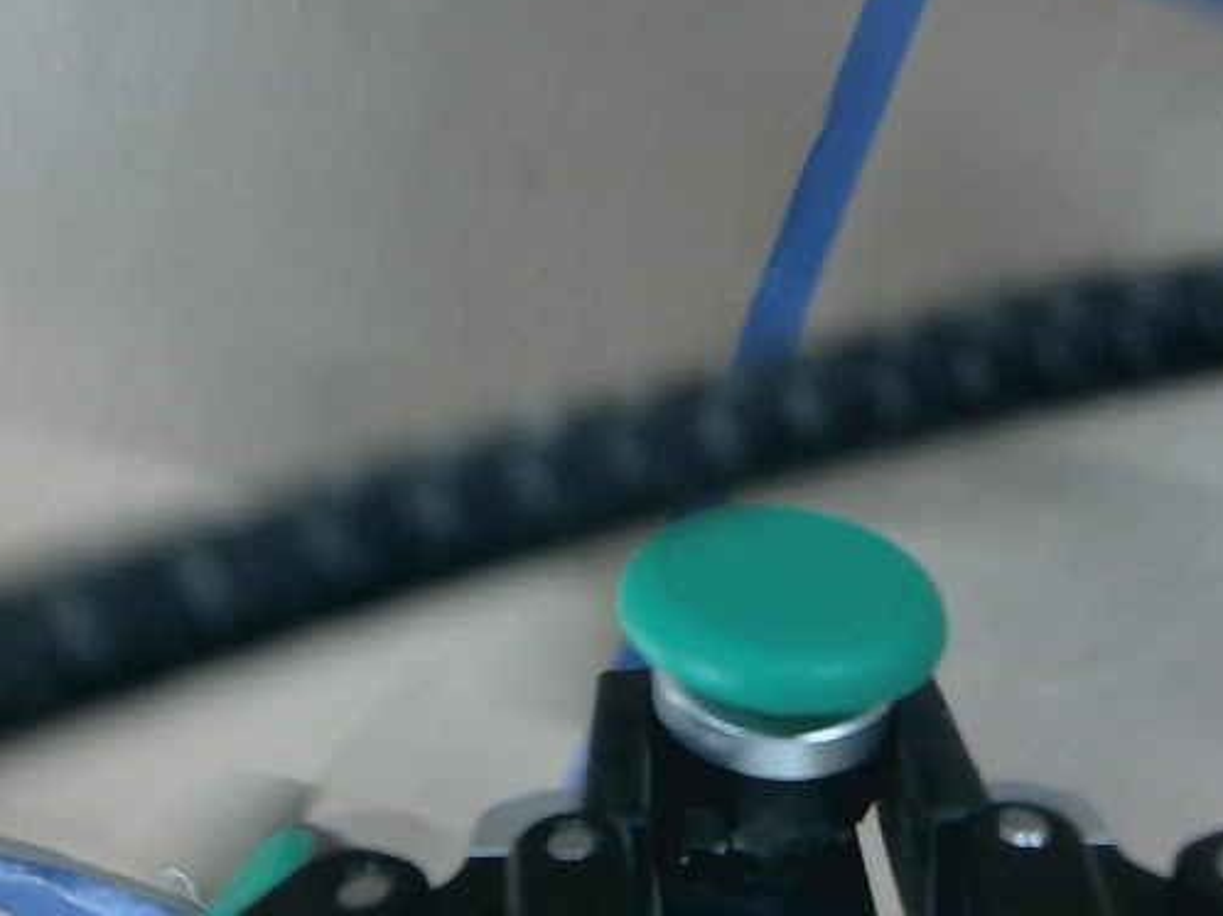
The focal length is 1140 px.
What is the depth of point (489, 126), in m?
0.212
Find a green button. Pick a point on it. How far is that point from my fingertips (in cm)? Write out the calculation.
Where the fingertips would meet: pixel (760, 739), depth ≈ 16.0 cm
Green button: pixel (782, 610), depth ≈ 14.7 cm
Forward = object depth - fingertip depth = 14.7 - 16.0 = -1.3 cm
Right of the fingertips ≈ 0.2 cm
Down from the fingertips ≈ -2.1 cm
Total distance = √(forward² + right² + down²) = √((-1.3)² + 0.2² + (-2.1)²) = 2.5 cm
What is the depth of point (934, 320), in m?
0.218
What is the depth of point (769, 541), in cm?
16.0
